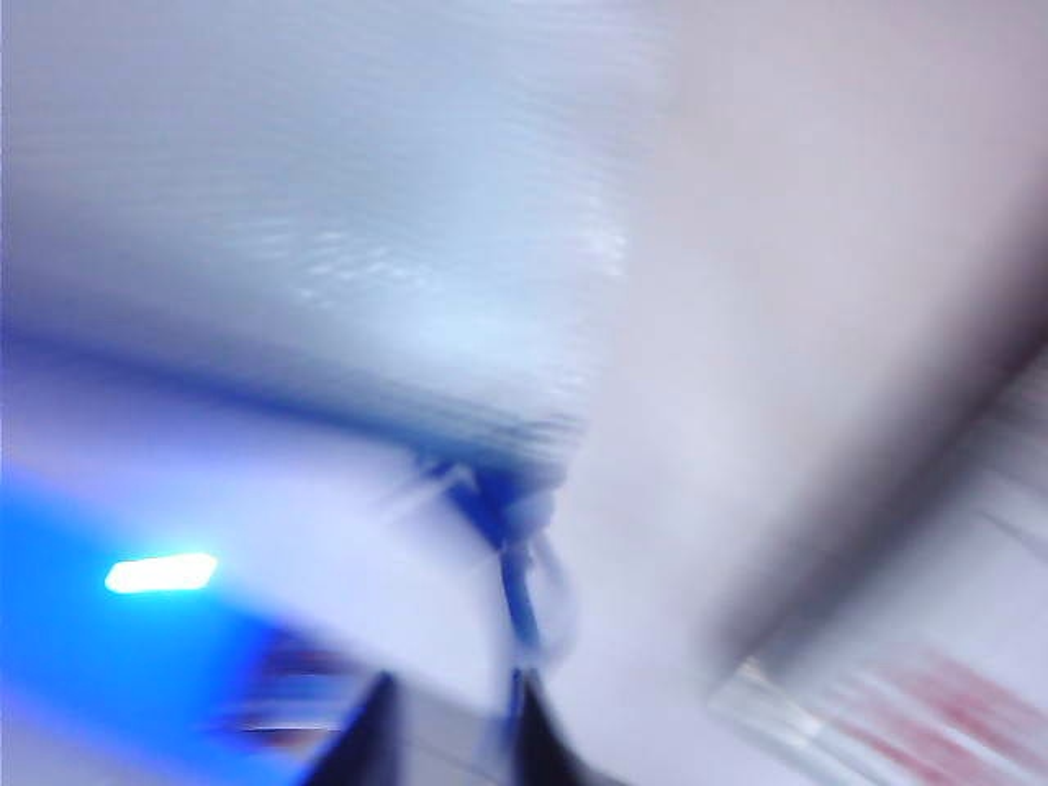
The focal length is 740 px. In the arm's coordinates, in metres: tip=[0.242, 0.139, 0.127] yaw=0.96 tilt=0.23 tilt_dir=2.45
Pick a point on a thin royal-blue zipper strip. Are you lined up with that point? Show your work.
Thin royal-blue zipper strip: at (244, 395)
Where the gripper would land: (498, 415)
Error right in the image ≈ -0.064 m
Error up in the image ≈ 0.005 m
Image right, in the arm's axes = (cos(yaw), sin(yaw)) = (cos(0.96), sin(0.96)) = (0.574, 0.819)
Image up, in the arm's axes = (-sin(yaw), cos(yaw)) = (-0.819, 0.574)
Move = error right × image right + error up × image up = -0.064 × (0.574, 0.819) + 0.005 × (-0.819, 0.574) = (-0.041, -0.050) m
New position = tip + move = (0.242, 0.139) + (-0.041, -0.050) = (0.201, 0.089) m
Distance to move = √((-0.041)² + (-0.050)²) = 0.065 m
Lined up (within 0.02 m)? 0.065 ≥ 0.02, so no
